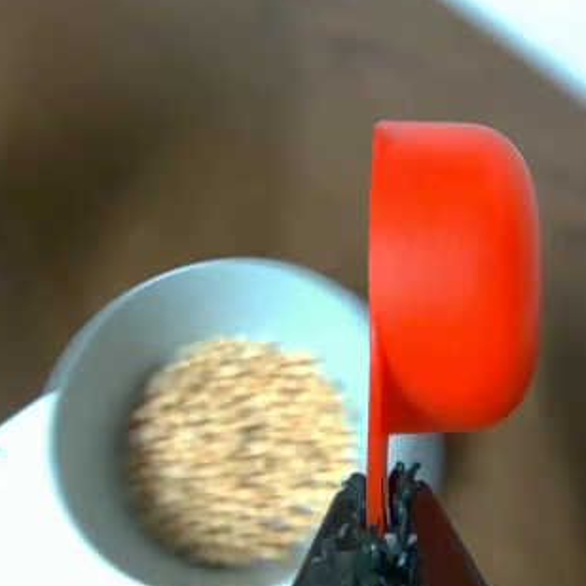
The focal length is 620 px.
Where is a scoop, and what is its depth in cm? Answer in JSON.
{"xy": [454, 230], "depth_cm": 9.7}
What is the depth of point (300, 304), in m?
0.243
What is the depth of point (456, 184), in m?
0.099
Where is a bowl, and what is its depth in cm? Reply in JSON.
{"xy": [255, 298], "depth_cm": 24.7}
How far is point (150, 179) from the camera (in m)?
0.355
